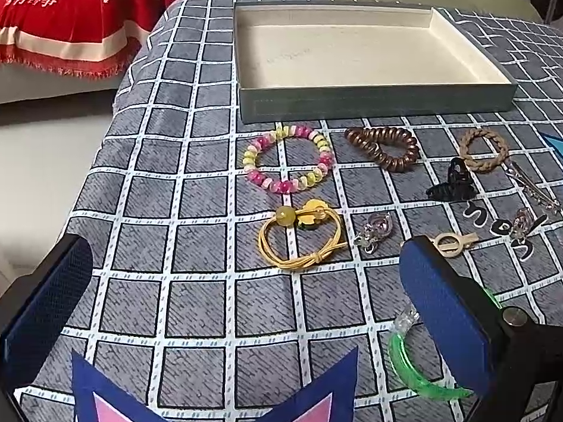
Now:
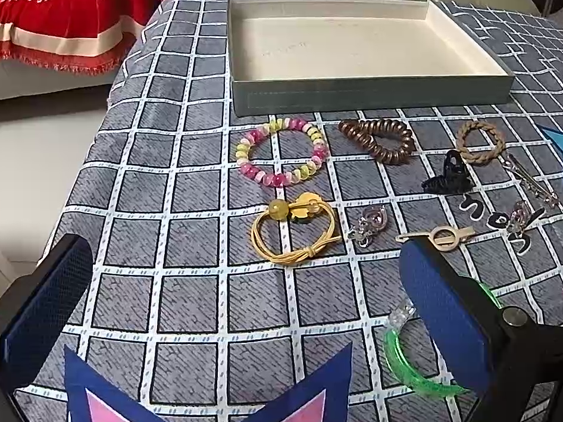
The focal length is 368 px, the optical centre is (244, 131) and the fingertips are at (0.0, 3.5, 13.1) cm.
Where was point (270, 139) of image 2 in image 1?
[277, 146]
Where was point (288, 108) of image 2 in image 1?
[294, 115]
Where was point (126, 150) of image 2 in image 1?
[133, 156]
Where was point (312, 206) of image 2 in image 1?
[319, 212]
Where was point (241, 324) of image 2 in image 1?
[249, 329]
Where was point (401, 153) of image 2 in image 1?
[406, 160]
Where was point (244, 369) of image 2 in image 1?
[251, 373]
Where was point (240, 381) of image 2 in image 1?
[248, 384]
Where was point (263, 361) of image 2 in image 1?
[270, 365]
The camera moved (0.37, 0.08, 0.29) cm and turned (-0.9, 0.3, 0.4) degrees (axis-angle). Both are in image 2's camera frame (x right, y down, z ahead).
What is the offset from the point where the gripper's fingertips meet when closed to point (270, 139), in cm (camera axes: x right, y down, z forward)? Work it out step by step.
Match in image 1: (277, 146)
Lens distortion: small
Corrected for the turn = (277, 146) rotated by (0.9, -0.3, -0.4) degrees = (275, 140)
Shift in x = 275 - 270 = 5 px, too small to triangulate
Estimated depth ≈ 29.2 cm
Right of the camera = (x - centre x) * depth / focal length = (270 - 244) * 29.2 / 368 = 2.1 cm
Down from the camera = (y - centre y) * depth / focal length = (139 - 131) * 29.2 / 368 = 0.6 cm
From the fingertips = (right, down, depth) - fingertips = (2.1, 0.6, 29.2) - (0.0, 3.5, 13.1) = (2.1, -2.9, 16.1) cm
Between the fingers? no
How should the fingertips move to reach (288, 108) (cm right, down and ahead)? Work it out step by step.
Match in image 1: (294, 115)
Lens distortion: small
Corrected for the turn = (294, 115) rotated by (0.9, -0.3, -0.4) degrees = (292, 109)
Shift in x = 292 - 288 = 4 px, too small to triangulate
Estimated depth ≈ 31.1 cm
Right of the camera = (x - centre x) * depth / focal length = (288 - 244) * 31.1 / 368 = 3.7 cm
Down from the camera = (y - centre y) * depth / focal length = (108 - 131) * 31.1 / 368 = -1.9 cm
From the fingertips = (right, down, depth) - fingertips = (3.7, -1.9, 31.1) - (0.0, 3.5, 13.1) = (3.7, -5.4, 18.0) cm
Between the fingers? no
